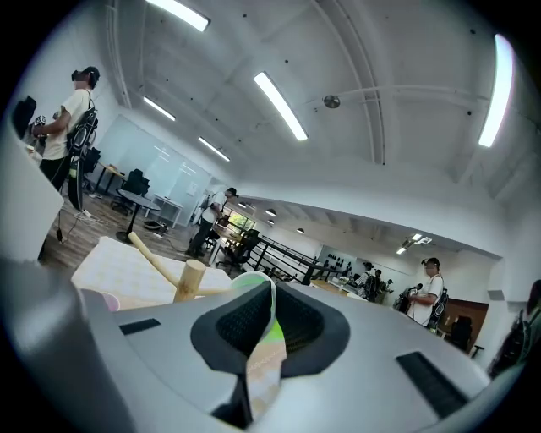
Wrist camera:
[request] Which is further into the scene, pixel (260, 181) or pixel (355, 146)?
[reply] pixel (260, 181)
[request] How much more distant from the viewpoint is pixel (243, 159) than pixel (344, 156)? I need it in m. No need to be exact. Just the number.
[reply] 2.3
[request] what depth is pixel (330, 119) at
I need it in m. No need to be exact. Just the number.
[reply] 2.2
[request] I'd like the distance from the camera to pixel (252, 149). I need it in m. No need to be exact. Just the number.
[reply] 4.2
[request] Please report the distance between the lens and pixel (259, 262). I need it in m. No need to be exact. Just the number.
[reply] 3.1
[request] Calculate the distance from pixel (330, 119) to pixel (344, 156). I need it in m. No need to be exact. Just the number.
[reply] 1.0
